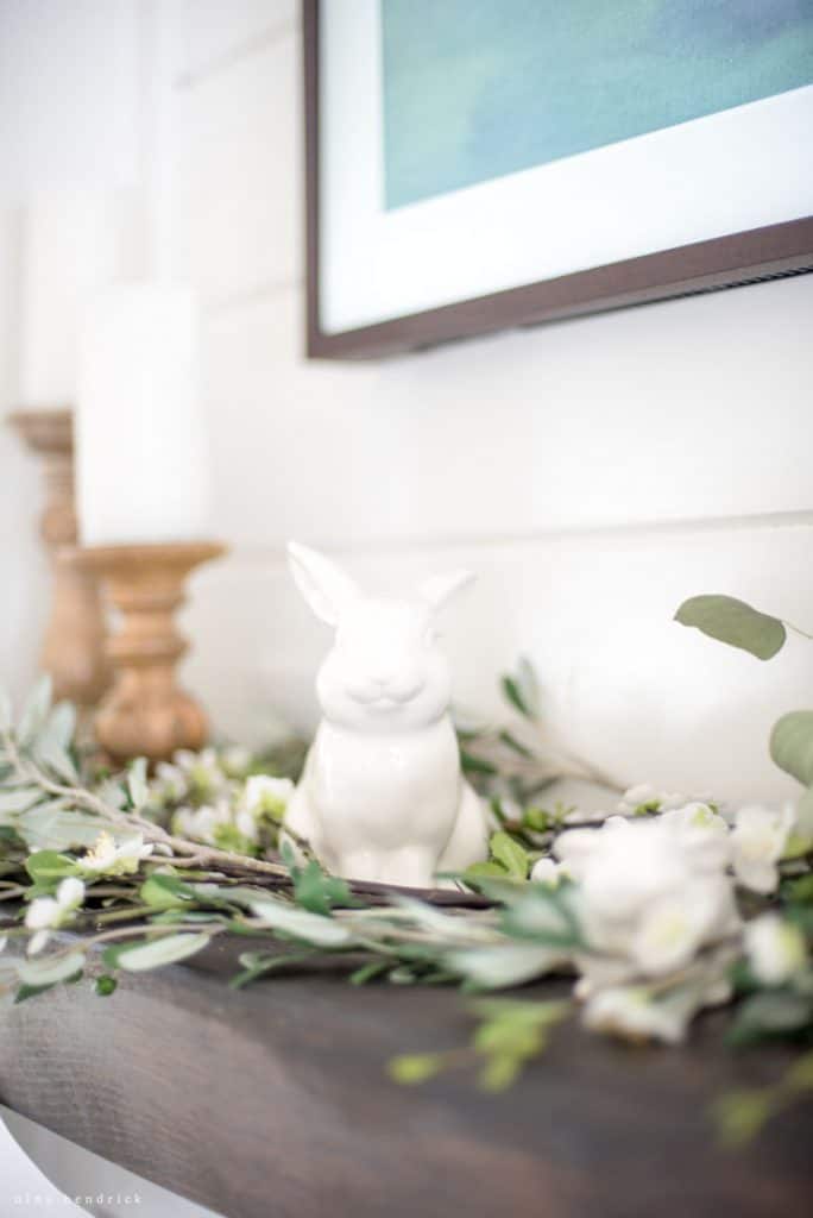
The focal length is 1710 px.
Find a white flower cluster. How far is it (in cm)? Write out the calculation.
Pixel: (219, 798)
Endpoints: (153, 780), (283, 814)
Size in the image = √((283 - 153)² + (814 - 780)²) = 134 px
Physical size ≈ 7.1 cm
Distance = focal length × physical size / size in the image = 1710 × 7.1 / 134 = 90.6 cm
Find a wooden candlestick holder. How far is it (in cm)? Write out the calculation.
Pixel: (69, 578)
Endpoints: (45, 410), (84, 708)
Size in the image = √((84 - 45)² + (708 - 410)²) = 301 px
Physical size ≈ 20.3 cm
Distance = focal length × physical size / size in the image = 1710 × 20.3 / 301 = 115.3 cm
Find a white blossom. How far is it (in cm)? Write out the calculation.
Pixel: (649, 895)
Endpoints: (578, 960), (719, 830)
Size in the image = √((719 - 578)² + (960 - 830)²) = 192 px
Physical size ≈ 6.7 cm
Distance = focal length × physical size / size in the image = 1710 × 6.7 / 192 = 59.7 cm
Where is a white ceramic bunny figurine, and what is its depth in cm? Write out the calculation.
Pixel: (383, 738)
Endpoints: (332, 562), (402, 883)
Size in the image = √((402 - 332)² + (883 - 562)²) = 329 px
Physical size ≈ 14.8 cm
Distance = focal length × physical size / size in the image = 1710 × 14.8 / 329 = 76.9 cm
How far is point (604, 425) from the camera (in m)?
0.924
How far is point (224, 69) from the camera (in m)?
1.181
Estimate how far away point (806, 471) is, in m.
0.842
